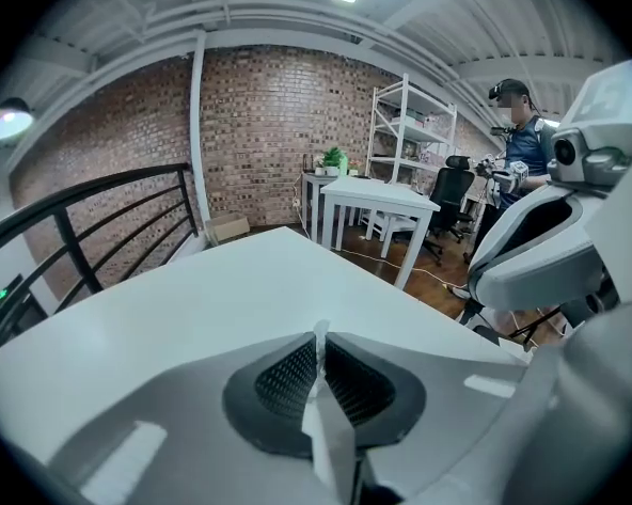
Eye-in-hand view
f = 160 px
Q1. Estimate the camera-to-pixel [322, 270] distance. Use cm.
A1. 20 cm

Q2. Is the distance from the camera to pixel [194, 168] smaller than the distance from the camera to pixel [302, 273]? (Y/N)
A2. N

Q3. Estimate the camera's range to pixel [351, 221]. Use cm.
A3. 238 cm

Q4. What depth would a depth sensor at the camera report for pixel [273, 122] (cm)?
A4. 150 cm

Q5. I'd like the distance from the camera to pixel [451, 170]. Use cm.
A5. 144 cm

